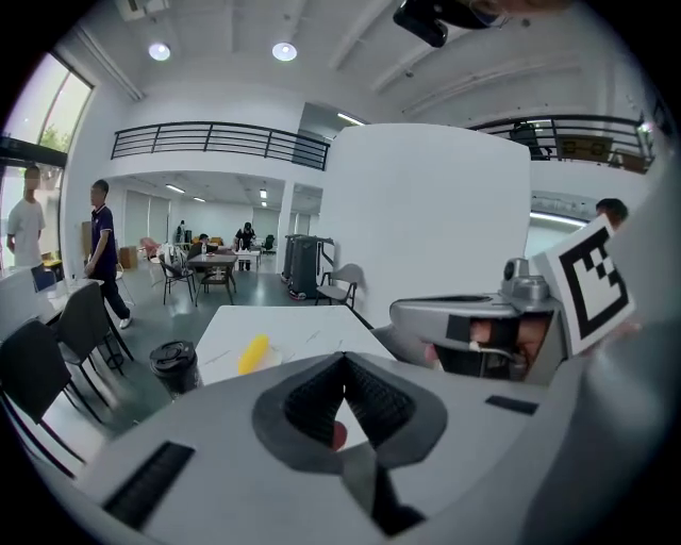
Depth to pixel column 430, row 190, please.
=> roughly 1.30 meters
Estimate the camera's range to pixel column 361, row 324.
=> roughly 0.78 meters
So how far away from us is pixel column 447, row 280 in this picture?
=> roughly 1.19 meters
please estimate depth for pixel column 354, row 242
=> roughly 2.44 meters
